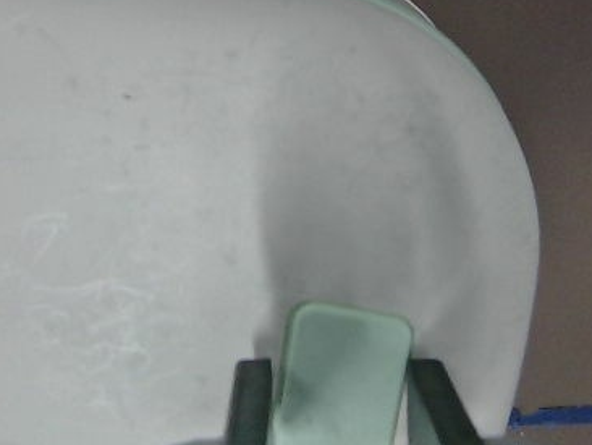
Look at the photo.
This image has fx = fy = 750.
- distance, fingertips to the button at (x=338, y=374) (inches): 0.3
